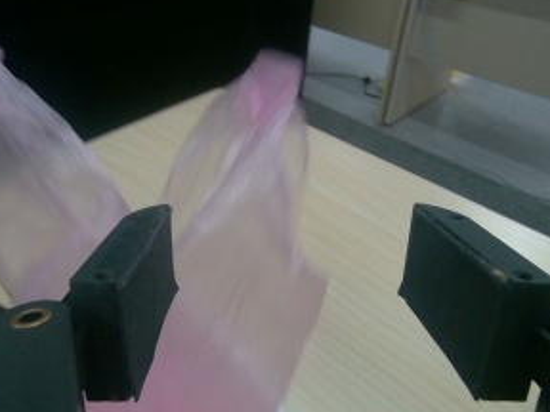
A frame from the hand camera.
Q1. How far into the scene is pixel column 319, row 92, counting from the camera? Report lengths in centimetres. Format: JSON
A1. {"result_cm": 223.9}

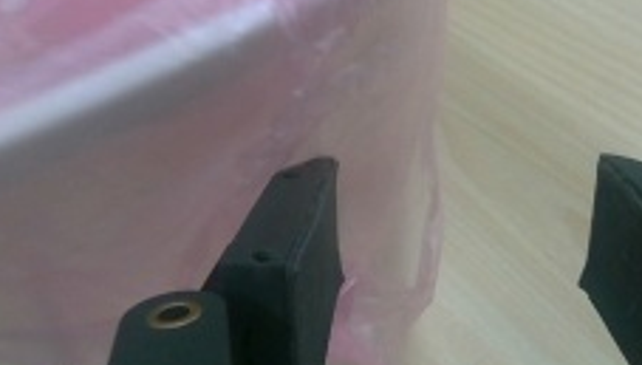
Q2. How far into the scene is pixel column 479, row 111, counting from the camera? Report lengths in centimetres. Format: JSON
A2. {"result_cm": 27.8}

